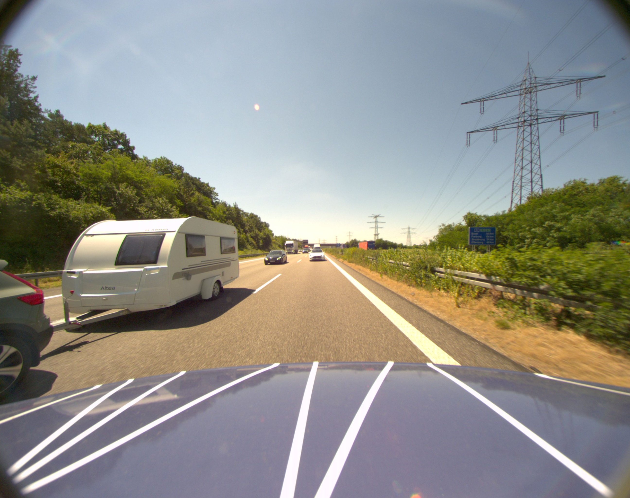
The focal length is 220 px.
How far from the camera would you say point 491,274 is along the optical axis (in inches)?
210

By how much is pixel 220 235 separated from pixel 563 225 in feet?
110

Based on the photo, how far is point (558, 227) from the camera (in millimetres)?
25525

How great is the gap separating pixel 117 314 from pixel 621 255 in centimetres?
3312

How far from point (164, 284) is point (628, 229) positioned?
119ft

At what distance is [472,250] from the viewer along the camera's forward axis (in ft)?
126

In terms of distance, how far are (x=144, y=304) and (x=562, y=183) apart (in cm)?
5646

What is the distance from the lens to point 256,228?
7655 centimetres

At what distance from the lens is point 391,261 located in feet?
40.5

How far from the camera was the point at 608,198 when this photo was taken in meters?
32.4

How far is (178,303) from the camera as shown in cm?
509

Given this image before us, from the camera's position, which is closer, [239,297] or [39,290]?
[39,290]

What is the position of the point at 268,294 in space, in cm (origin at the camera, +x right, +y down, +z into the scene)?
(-174, 158, 814)

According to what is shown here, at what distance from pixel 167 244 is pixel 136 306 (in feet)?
4.72

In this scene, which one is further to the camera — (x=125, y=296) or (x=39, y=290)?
(x=125, y=296)

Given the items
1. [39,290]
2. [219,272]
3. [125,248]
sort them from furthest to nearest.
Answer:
[219,272], [125,248], [39,290]

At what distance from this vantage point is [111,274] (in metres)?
4.97

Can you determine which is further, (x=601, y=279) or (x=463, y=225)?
(x=463, y=225)

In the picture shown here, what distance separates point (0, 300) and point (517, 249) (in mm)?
42675

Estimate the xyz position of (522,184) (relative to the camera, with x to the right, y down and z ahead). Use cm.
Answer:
(4446, -1446, 4770)

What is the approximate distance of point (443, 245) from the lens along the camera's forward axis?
47741 mm

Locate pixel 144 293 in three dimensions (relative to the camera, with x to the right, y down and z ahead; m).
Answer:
(-3.69, 0.90, 4.77)

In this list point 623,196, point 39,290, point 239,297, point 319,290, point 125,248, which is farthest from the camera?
point 623,196
